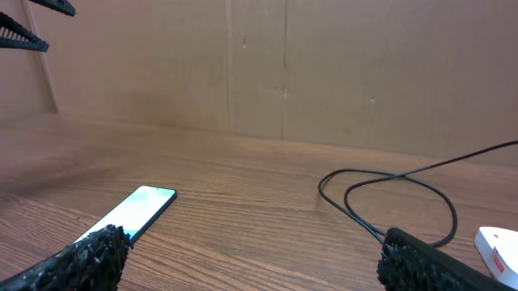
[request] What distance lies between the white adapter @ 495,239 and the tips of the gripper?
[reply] 14.0 in
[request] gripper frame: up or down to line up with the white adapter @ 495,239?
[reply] Down
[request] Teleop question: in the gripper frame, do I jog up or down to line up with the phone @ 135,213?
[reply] Down
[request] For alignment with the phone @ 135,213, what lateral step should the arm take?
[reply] Left by 7.2 in
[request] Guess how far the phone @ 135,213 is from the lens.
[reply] 15.5 in
